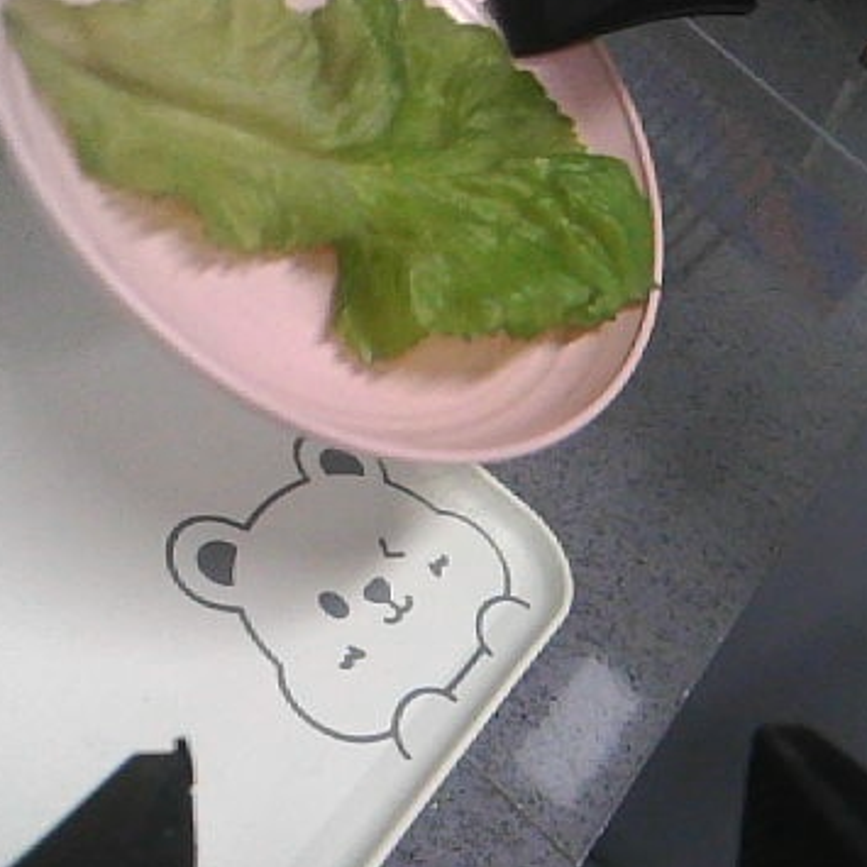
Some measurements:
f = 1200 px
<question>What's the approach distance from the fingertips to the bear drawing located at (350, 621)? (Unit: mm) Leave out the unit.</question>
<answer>228</answer>
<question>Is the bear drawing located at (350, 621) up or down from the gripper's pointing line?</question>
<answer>down</answer>
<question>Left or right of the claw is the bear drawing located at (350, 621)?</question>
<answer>left</answer>
